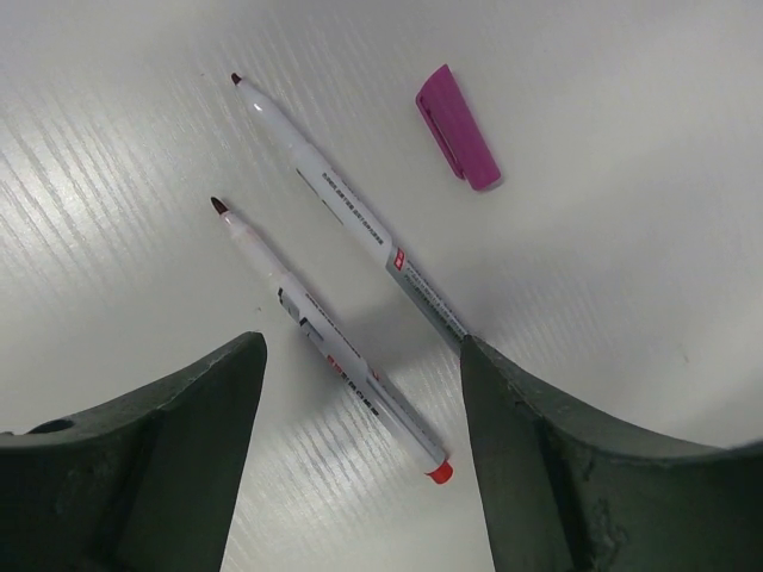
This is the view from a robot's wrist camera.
(1) Which direction should the magenta cap seen at column 458, row 128 be nudged, right or left, to bring it sideways toward the red-ended pen seen at column 328, row 346 in the picture?
A) left B) right
Solution: A)
(2) Tap the red-ended pen seen at column 328, row 346 on its side farthest from the magenta cap seen at column 458, row 128. Does it scoot left or right as the camera sees it?
A) right B) left
Solution: A)
(3) If this picture were rotated 90 degrees counterclockwise, which of the red-ended pen seen at column 328, row 346 or the magenta cap seen at column 458, row 128 would be further left?
A) the red-ended pen B) the magenta cap
Solution: B)
